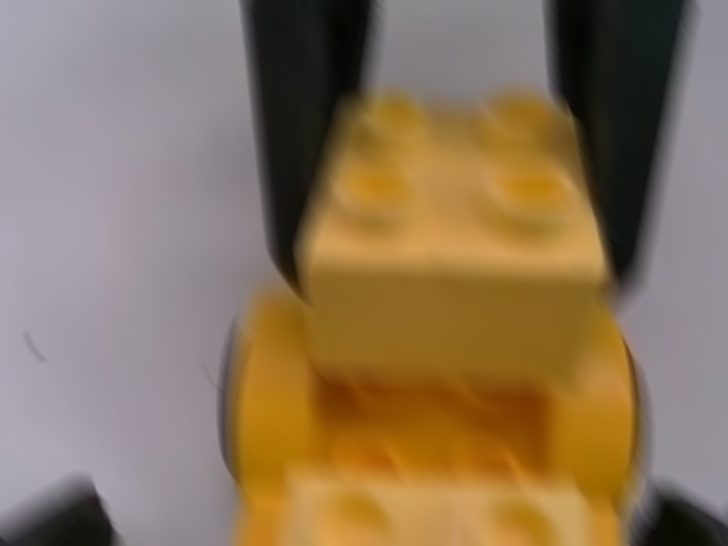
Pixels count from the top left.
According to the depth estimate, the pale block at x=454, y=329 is 7.4 centimeters from the camera.
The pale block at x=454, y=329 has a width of 3.3 centimeters.
